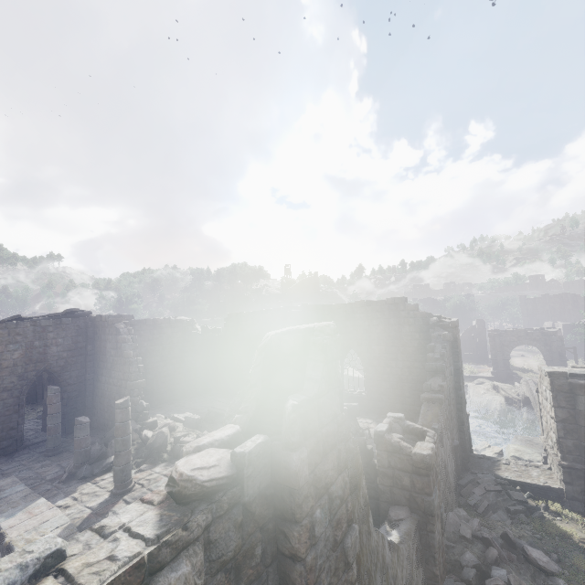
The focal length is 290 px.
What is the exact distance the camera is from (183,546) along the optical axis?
86.8 inches

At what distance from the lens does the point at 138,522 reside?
7.63ft

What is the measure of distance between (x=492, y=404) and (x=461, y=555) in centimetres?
2939

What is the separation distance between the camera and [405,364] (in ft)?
56.2

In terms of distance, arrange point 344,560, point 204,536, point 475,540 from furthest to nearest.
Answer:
point 475,540
point 344,560
point 204,536

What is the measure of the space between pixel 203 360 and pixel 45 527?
17518mm

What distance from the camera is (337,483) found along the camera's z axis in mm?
3691

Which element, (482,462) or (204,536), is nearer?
(204,536)

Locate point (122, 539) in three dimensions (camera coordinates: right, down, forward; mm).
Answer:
(-1242, 1811, 2143)

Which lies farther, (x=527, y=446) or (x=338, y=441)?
(x=527, y=446)

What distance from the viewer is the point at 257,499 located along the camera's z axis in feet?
9.56

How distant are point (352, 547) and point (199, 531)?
2423 millimetres

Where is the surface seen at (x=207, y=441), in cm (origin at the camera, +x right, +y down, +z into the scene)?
(-90, 158, 309)

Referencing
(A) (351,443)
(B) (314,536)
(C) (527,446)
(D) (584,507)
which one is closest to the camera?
(B) (314,536)

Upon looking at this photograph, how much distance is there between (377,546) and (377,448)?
3.00 metres

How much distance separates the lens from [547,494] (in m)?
12.6

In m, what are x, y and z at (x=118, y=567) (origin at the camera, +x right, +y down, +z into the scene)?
(-1.13, 1.78, 1.90)

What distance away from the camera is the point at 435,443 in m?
8.06

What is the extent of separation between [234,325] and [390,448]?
19.0 m

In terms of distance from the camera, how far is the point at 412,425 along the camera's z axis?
8.61m

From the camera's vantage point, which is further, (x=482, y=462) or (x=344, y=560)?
(x=482, y=462)

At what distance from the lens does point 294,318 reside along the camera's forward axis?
21000 millimetres

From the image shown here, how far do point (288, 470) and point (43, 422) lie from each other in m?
22.2
